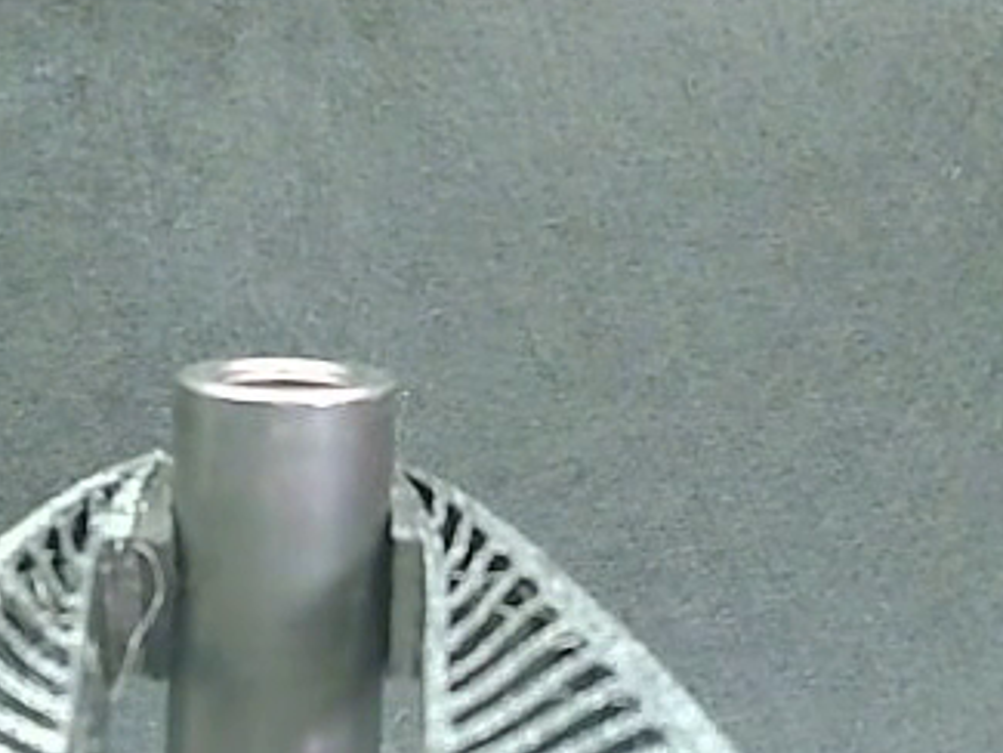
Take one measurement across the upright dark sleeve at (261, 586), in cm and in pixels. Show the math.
Real size ≈ 1.9 cm
Endpoints: (175, 578), (393, 600)
Size in pixels = √((393 − 175)² + (600 − 578)²) = 219 px
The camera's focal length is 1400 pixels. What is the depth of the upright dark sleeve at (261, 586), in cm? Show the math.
Depth = focal length × real size ÷ size in pixels = 1400 × 1.9 ÷ 219 = 12.1 cm
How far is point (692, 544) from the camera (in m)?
0.296
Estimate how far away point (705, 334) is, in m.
0.313
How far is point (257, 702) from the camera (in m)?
0.121
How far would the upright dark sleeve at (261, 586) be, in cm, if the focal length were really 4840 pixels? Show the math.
Depth = focal length × real size ÷ size in pixels = 4840 × 1.9 ÷ 219 = 42.0 cm
